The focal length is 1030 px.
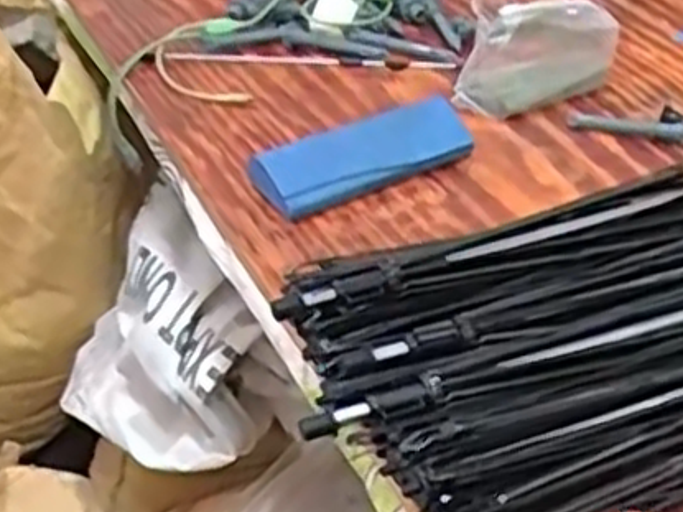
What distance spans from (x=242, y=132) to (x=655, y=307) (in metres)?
0.377

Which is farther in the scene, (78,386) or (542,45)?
(78,386)

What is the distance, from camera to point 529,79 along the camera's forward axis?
32.34 inches

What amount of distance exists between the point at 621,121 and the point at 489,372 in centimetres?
34.1

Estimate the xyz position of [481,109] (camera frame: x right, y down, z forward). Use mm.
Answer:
(111, -116, 821)

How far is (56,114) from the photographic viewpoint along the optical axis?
3.145 feet

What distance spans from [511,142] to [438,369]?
30.9cm

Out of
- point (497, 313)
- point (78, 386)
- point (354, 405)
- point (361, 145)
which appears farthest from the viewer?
point (78, 386)

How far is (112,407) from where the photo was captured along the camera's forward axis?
3.552 feet

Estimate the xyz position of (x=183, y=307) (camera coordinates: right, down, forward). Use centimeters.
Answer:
(-14.4, 4.7, 95.3)

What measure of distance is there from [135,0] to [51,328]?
388 millimetres

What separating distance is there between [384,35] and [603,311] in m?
0.429

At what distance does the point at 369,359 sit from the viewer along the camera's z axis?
1.794 feet

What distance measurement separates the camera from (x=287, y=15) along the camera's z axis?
3.075 ft

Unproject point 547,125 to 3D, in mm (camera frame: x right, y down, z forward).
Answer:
(163, -103, 816)

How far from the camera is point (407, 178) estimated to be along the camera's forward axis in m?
0.756

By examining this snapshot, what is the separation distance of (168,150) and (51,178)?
244 mm

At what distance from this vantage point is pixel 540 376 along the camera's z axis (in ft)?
1.790

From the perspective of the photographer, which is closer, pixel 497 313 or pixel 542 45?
pixel 497 313

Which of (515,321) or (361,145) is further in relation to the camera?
(361,145)

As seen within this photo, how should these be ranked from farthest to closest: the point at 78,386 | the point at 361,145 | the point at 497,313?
the point at 78,386
the point at 361,145
the point at 497,313

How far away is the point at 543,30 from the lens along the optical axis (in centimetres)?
79.7

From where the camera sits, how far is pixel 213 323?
0.926 m
